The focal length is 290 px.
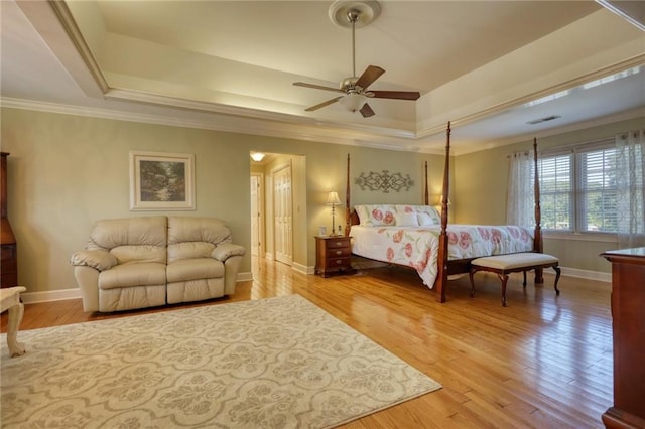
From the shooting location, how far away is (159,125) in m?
4.16

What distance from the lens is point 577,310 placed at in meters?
3.11

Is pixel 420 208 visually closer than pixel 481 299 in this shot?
No

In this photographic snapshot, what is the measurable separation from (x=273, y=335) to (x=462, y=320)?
183cm

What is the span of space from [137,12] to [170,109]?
116 centimetres

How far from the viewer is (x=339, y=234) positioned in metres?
5.46

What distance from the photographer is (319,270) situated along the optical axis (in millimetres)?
5016

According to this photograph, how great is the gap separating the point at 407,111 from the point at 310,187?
2.24 m

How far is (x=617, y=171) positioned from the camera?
13.9 feet

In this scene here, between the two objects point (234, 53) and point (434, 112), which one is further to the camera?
point (434, 112)

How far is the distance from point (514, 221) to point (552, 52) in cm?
310

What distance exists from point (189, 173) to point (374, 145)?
341 cm

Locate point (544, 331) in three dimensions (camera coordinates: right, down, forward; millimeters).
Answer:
(1967, 1039, 2588)

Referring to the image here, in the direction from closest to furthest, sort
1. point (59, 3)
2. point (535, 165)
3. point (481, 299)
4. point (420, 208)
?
1. point (59, 3)
2. point (481, 299)
3. point (535, 165)
4. point (420, 208)

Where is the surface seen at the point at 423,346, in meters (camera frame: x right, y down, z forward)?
(0.81, 1.06, 2.34)

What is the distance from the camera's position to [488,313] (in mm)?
3070

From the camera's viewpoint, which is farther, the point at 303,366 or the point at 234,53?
the point at 234,53

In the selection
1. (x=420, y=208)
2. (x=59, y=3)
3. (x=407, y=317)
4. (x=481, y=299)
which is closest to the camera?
(x=59, y=3)

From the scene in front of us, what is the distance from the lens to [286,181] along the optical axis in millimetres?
5922

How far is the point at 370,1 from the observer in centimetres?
260

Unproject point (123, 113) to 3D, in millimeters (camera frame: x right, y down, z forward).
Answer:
(-2668, -1357, 3918)

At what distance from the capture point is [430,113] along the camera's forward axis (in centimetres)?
506

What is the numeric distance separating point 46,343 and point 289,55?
12.3 ft
